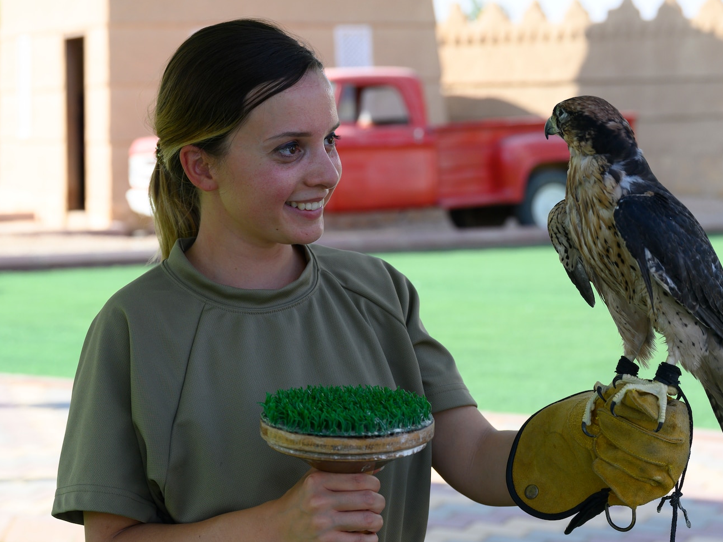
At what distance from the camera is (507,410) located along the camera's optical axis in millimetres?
6466

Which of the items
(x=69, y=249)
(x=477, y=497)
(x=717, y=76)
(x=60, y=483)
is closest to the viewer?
(x=60, y=483)

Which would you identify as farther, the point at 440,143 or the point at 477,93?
the point at 477,93

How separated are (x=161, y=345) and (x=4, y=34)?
1977 centimetres

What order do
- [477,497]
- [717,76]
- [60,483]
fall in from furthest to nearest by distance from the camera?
[717,76] > [477,497] > [60,483]

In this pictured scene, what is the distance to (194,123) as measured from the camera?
74.6 inches

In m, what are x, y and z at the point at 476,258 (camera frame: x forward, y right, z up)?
(14.11, 1.44, 0.16)

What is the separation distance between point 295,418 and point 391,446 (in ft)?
0.46

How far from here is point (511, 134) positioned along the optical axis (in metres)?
15.8

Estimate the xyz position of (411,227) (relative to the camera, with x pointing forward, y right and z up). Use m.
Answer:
(17.14, 0.76, 0.65)

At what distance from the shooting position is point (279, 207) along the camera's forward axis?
1.86 metres

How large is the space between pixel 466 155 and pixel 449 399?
14.1m

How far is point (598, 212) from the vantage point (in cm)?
199

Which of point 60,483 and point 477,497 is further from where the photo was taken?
point 477,497

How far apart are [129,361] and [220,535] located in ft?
1.06

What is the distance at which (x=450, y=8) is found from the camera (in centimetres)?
2560

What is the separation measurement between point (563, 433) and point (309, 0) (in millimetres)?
17105

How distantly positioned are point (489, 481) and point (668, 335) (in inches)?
16.6

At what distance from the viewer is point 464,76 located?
25.4m

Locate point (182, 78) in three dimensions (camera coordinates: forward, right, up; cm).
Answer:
(190, -30, 32)

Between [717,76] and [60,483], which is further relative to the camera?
[717,76]

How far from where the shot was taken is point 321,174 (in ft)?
6.06

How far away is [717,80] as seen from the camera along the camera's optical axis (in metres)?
23.5
